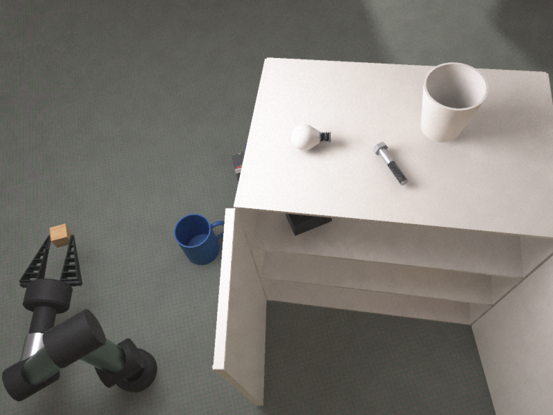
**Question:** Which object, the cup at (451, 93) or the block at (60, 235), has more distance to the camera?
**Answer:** The block.

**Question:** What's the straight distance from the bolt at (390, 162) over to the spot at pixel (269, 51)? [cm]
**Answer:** Approx. 87.9 centimetres.

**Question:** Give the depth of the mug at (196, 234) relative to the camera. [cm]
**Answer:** Approx. 115.0 centimetres.

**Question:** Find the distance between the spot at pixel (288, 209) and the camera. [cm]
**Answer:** Approx. 66.4 centimetres.

